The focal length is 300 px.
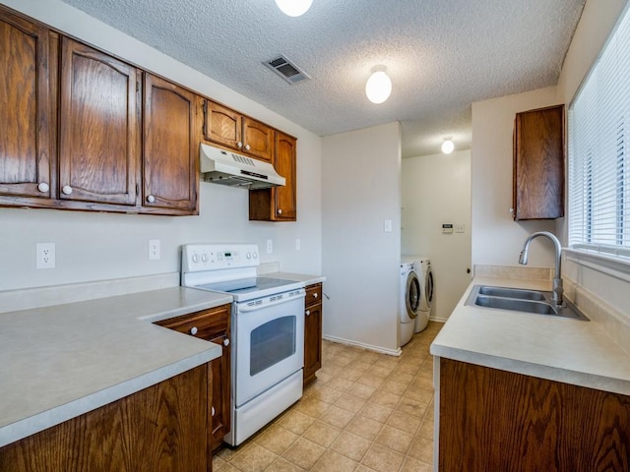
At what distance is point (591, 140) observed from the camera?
1552 mm

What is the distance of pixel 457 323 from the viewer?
1.23 meters

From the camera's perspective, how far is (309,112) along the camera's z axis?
289 centimetres

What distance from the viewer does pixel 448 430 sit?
0.99m

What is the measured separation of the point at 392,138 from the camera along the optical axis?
3123mm

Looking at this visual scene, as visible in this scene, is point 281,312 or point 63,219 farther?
point 281,312

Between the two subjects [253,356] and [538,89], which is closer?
[253,356]

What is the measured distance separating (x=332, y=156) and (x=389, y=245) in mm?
1260

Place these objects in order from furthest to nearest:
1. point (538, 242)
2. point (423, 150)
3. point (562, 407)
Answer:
point (423, 150) > point (538, 242) > point (562, 407)

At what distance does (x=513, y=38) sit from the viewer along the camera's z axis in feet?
5.82

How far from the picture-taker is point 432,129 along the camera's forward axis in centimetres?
328

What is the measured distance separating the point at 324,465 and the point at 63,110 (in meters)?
2.21

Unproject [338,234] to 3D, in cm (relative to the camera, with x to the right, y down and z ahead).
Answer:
(27, -2, 347)

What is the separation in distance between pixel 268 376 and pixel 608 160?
213 cm

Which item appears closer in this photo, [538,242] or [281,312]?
[281,312]

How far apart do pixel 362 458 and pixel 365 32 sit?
2452 millimetres

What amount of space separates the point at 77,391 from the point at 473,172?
9.61ft

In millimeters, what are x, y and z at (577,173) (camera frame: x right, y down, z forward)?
(1601, -381, 1812)

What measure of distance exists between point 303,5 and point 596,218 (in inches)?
67.3

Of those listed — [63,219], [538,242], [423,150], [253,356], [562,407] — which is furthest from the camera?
[423,150]

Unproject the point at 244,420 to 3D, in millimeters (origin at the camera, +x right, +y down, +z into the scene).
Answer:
(-421, 1105, 1777)

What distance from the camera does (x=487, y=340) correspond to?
103 centimetres

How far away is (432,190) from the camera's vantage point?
429 centimetres
